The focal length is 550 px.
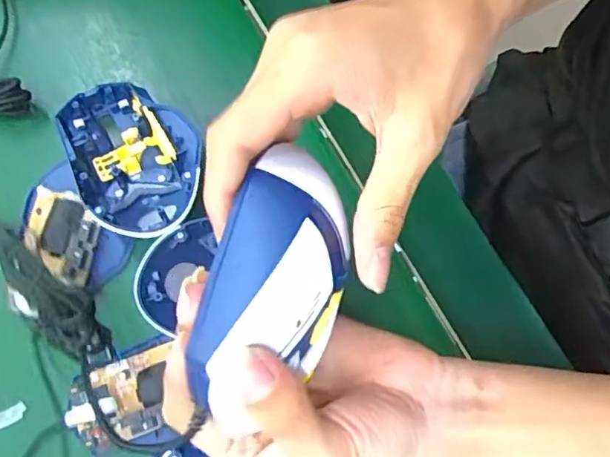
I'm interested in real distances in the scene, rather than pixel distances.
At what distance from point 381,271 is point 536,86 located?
9.55 inches

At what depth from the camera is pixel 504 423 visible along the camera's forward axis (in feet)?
0.814

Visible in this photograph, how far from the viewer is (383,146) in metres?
0.212

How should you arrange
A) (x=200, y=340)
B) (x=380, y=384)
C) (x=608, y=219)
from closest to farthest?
(x=200, y=340), (x=380, y=384), (x=608, y=219)

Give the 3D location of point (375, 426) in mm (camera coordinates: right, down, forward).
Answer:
(28, 77, 216)

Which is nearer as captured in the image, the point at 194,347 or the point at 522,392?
the point at 194,347

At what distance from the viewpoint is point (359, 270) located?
0.214m

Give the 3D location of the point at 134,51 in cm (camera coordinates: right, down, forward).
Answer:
(-12.0, -12.5, 39.7)

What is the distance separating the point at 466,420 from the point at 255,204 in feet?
0.445

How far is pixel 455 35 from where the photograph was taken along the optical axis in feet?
0.690

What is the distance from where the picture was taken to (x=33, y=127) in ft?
1.284

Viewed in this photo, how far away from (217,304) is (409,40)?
119 millimetres

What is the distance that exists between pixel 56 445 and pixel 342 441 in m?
0.212

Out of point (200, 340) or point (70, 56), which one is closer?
point (200, 340)

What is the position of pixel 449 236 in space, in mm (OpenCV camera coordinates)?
(92, 5, 351)

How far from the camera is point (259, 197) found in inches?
8.26

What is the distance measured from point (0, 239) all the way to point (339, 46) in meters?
0.261

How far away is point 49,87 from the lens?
38.8 cm

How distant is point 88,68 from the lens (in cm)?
39.1

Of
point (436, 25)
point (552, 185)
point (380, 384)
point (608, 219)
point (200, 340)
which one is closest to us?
point (200, 340)

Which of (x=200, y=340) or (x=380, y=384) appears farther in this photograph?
(x=380, y=384)

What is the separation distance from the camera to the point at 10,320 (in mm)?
349

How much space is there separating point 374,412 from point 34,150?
1.009ft
